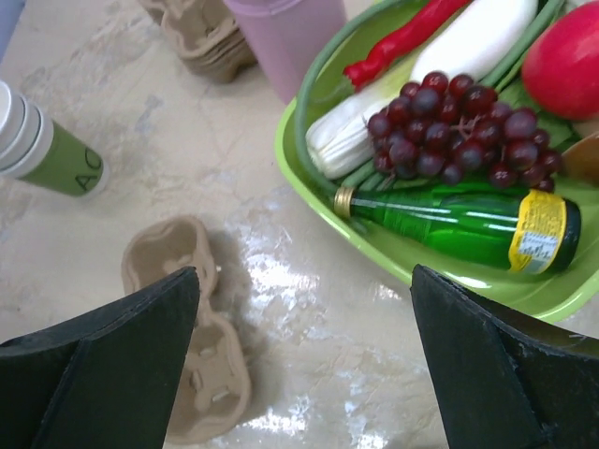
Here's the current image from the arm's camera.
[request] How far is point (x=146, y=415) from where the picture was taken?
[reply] ~10.1 centimeters.
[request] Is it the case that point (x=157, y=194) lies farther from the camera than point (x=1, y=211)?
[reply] No.
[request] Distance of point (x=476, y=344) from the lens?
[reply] ~9.1 centimeters.
